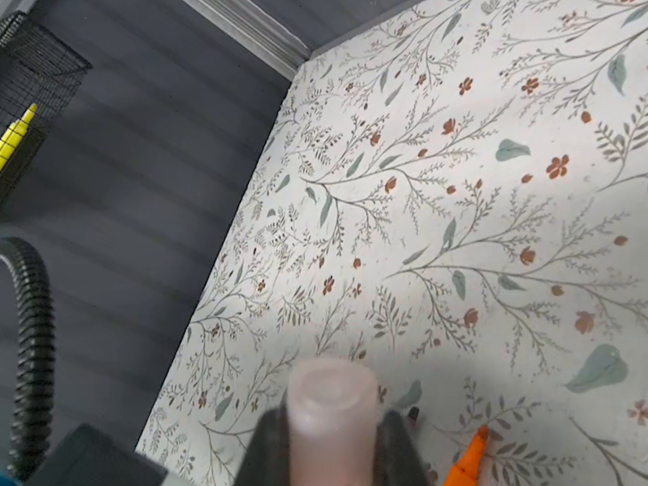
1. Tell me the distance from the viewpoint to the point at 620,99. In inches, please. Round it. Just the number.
13
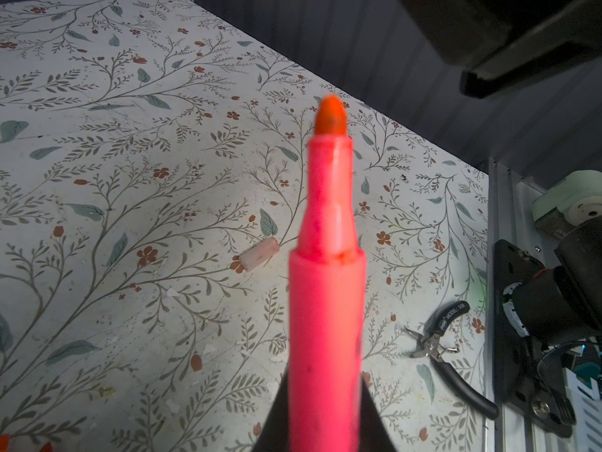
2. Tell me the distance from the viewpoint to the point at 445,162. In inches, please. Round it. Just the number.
16
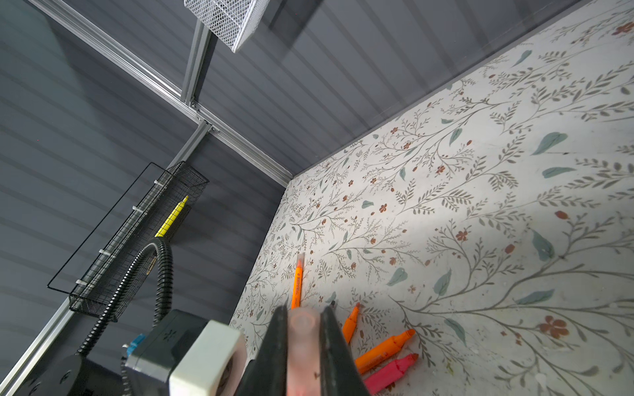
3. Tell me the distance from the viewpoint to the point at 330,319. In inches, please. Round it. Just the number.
3
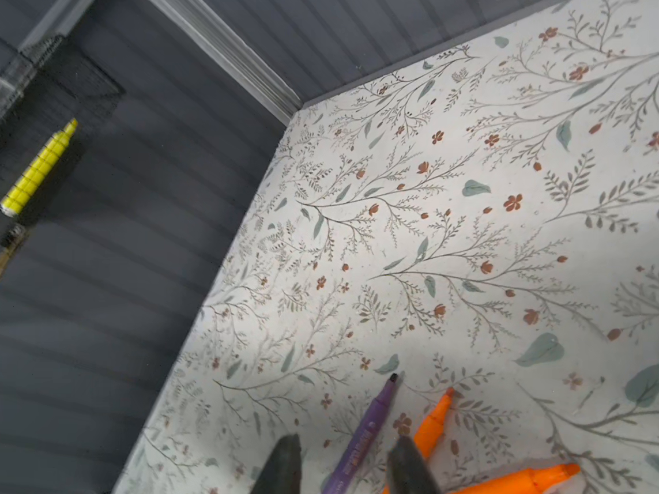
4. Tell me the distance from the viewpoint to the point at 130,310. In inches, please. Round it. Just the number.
26
